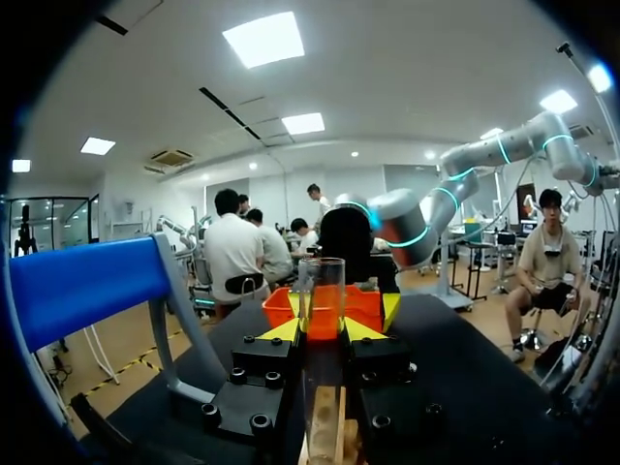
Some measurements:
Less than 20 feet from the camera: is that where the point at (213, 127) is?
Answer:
yes
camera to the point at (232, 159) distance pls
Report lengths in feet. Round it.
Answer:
12 feet
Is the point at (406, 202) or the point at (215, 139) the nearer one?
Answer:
the point at (406, 202)
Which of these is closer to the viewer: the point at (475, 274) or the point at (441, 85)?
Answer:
the point at (441, 85)
